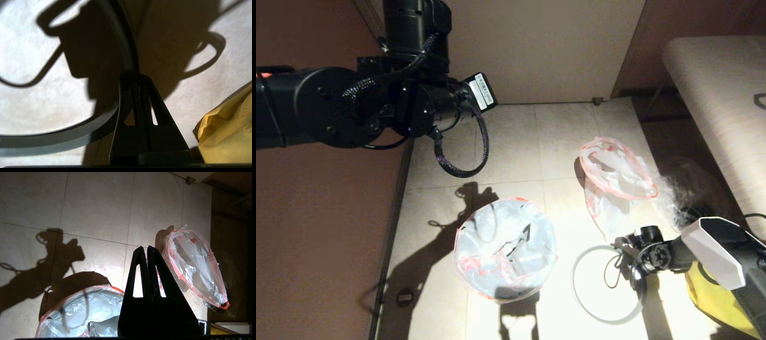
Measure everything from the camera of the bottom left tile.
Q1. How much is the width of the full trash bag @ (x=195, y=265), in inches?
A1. 6.7 inches wide.

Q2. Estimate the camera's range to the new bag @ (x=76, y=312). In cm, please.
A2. 40.2 centimeters, roughly.

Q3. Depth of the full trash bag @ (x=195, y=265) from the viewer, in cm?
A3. About 61.7 centimeters.

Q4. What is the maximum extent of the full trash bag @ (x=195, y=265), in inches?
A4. Around 13.8 inches long.

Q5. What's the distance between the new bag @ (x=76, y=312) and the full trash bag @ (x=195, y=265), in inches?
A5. It's about 18.7 inches.

